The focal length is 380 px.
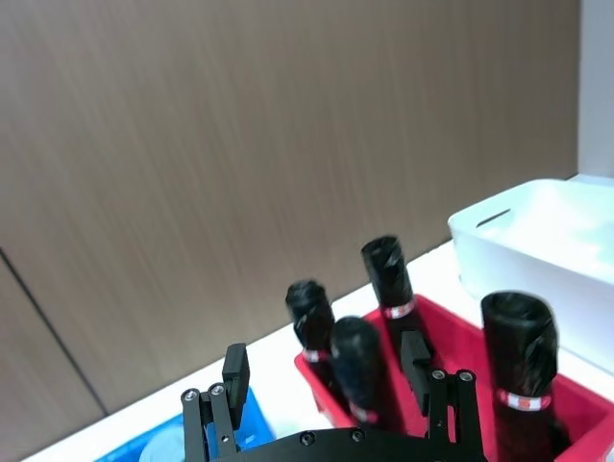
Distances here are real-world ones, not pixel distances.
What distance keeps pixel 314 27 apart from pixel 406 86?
174 mm

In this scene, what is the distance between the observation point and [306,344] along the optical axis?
36.7 cm

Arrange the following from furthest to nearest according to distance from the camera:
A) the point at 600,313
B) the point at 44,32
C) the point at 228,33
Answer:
the point at 228,33 → the point at 44,32 → the point at 600,313

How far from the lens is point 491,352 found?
28.0 centimetres

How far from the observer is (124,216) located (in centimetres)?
45.9

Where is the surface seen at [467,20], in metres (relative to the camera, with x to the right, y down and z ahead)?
(0.258, -0.337, 0.596)

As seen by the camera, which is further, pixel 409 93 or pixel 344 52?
pixel 409 93

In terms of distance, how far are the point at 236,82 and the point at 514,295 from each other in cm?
39.2

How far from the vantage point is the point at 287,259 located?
1.875 feet

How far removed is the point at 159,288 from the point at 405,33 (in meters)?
0.508

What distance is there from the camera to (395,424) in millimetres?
304

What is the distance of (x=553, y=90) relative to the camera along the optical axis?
0.716 m

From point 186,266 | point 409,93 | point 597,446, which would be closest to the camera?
point 597,446

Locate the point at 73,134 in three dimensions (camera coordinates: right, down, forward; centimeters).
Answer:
(-25.9, -10.7, 41.7)

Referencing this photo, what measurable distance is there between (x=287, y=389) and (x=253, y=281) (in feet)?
0.515

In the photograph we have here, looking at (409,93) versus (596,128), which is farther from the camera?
(596,128)

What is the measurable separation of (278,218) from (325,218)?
0.078 metres

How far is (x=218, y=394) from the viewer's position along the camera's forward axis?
0.503 ft

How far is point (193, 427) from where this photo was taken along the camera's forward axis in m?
0.145

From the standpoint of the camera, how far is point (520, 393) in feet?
0.892

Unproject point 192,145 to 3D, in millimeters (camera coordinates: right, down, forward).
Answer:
(-143, -107, 473)

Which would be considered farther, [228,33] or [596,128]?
[596,128]

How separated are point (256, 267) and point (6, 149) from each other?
1.048 ft
